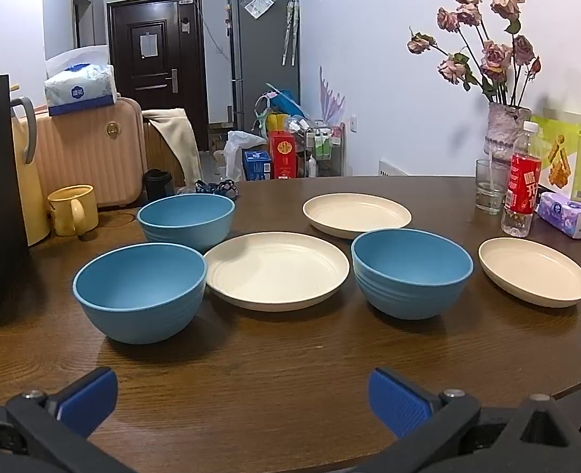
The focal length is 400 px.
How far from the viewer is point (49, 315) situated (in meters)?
0.446

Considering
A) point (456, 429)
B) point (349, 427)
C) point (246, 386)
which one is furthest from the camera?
point (246, 386)

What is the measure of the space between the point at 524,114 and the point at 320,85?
2122mm

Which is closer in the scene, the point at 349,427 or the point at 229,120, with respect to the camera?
the point at 349,427

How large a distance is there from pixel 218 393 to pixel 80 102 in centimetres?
65.7

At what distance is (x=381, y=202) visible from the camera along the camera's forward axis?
2.587 ft

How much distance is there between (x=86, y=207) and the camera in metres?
0.694

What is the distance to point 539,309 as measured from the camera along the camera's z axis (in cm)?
47.5

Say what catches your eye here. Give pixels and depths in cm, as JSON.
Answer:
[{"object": "yellow mug", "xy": [73, 210], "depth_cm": 64.5}, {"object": "round wooden table", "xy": [273, 387], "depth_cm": 35.6}]

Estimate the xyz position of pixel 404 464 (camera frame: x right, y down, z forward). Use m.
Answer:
(0.023, 0.043, 0.064)

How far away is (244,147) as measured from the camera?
2.619 meters

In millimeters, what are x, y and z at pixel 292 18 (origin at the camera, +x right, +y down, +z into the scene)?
(64, -1940, 3125)

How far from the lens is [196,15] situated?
14.754 feet

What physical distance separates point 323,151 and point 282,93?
86.0 centimetres

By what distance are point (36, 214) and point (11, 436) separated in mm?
723

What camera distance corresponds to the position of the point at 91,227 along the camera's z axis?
715 mm

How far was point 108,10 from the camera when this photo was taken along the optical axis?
4145 millimetres

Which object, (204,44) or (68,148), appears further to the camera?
(204,44)
